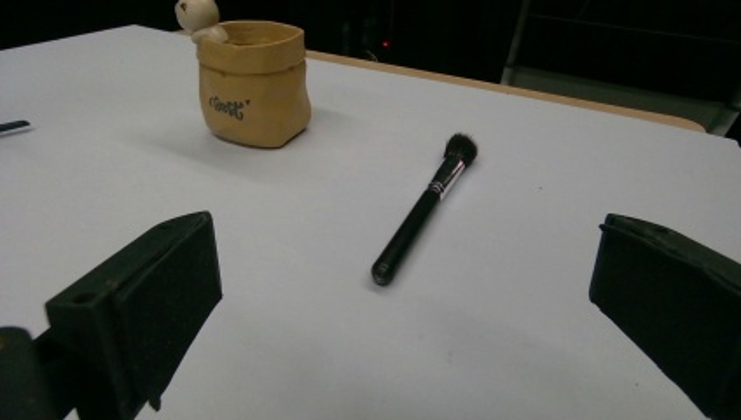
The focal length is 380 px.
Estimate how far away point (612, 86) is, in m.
1.418
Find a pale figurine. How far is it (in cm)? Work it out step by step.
Location: (201, 30)
Endpoints: (179, 22), (219, 19)
Size in the image = sqrt((219 - 179)^2 + (22 - 19)^2) = 40 px
Physical size ≈ 2.6 cm
Distance = focal length * physical size / size in the image = 380 * 2.6 / 40 = 24.7 cm
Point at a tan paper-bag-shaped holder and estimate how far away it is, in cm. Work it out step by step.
Location: (256, 107)
Endpoints: (199, 86), (304, 81)
Size in the image = sqrt((304 - 199)^2 + (86 - 81)^2) = 105 px
Physical size ≈ 7.7 cm
Distance = focal length * physical size / size in the image = 380 * 7.7 / 105 = 27.9 cm
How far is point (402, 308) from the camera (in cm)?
17.2
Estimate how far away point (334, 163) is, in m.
0.277
